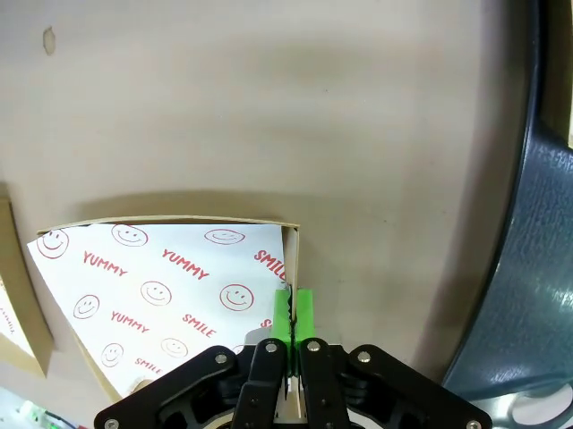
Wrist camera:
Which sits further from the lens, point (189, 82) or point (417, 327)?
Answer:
Point (417, 327)
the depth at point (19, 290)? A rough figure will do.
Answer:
6 inches
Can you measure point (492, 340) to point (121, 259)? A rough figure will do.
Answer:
9 inches
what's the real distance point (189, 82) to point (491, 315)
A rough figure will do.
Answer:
8 inches
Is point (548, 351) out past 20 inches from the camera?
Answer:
No
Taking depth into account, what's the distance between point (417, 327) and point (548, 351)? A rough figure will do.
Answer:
5 inches
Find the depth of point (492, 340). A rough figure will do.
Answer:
7 inches
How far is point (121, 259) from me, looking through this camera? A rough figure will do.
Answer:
6 inches
